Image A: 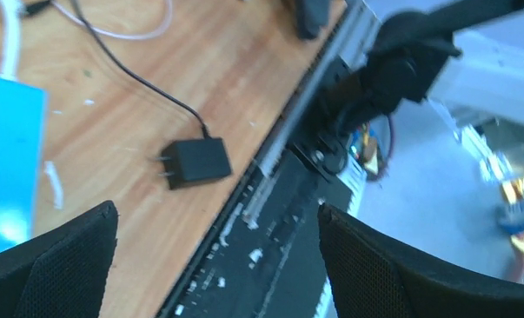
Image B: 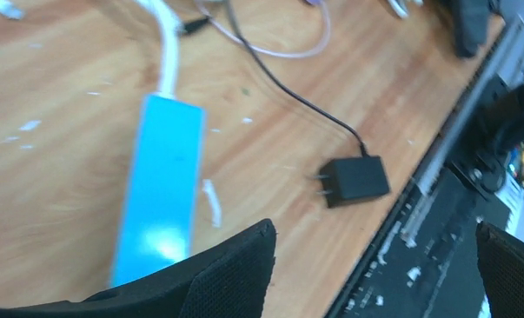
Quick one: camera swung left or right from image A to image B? Left.
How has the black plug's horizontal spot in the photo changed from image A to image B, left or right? Right.
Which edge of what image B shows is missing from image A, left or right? Left.
